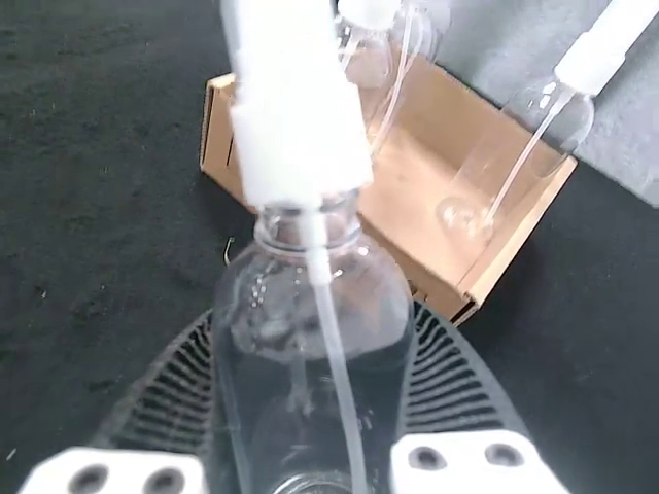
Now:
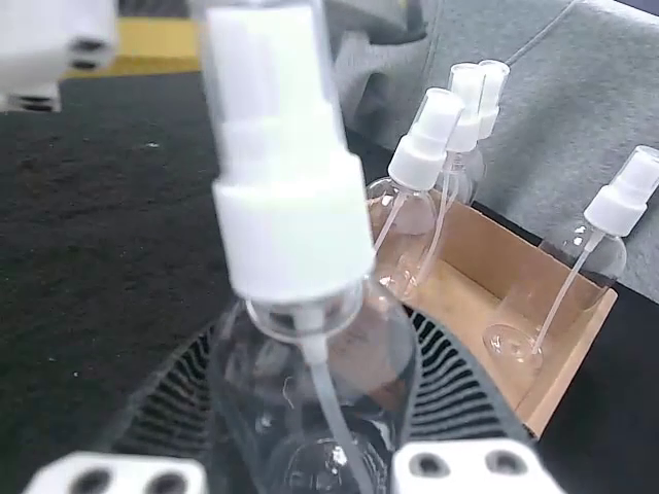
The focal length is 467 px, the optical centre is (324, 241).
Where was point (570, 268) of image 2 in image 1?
[532, 133]
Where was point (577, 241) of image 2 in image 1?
[543, 102]
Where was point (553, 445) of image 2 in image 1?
[493, 311]
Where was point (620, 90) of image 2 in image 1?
out of view
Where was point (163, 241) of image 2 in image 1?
[78, 98]
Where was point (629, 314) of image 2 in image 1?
[583, 186]
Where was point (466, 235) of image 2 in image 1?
[427, 99]
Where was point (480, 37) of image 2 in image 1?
out of view
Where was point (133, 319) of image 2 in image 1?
[46, 187]
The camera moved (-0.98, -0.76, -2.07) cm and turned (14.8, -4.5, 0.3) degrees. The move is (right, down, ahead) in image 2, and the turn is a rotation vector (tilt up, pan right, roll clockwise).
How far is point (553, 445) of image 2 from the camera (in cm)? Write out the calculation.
Same point in image 1: (493, 311)
Lens distortion: small
Corrected for the turn = (493, 311) rotated by (-14.8, 4.5, -0.3) degrees = (552, 446)
Parallax in x = 552 - 553 = -1 px, too small to triangulate
Depth ~ 24.4 cm
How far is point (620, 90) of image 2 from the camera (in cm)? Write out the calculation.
Same point in image 1: out of view, so can't triangulate
Depth ~ 39.9 cm
